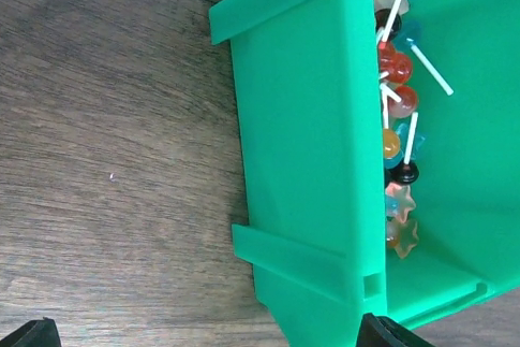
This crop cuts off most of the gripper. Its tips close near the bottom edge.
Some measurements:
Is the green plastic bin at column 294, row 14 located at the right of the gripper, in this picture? yes
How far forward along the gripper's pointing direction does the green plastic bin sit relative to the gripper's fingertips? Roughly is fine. 3 inches
